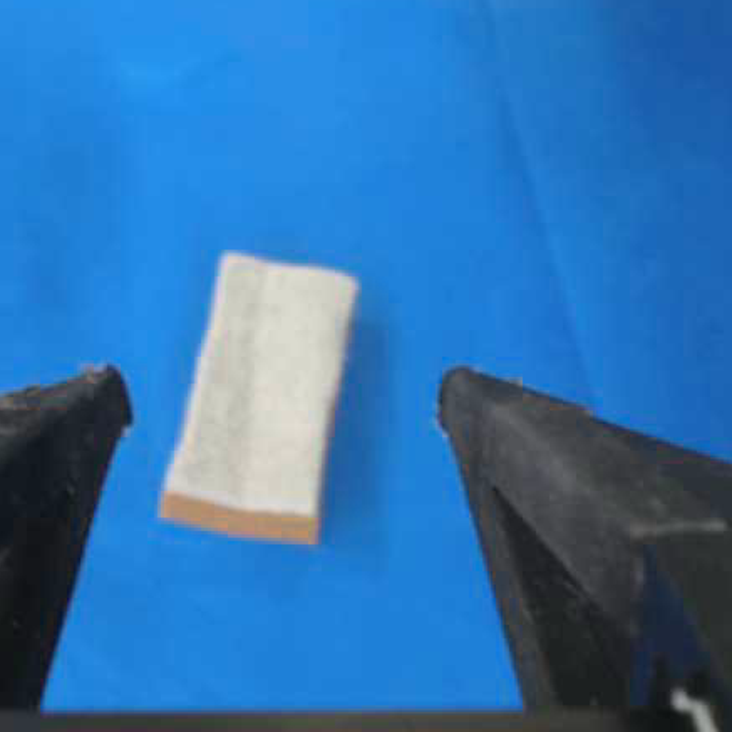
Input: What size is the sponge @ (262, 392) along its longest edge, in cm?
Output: 11.2
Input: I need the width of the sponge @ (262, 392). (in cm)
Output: 5.4
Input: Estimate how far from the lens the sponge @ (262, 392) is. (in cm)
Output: 41.2
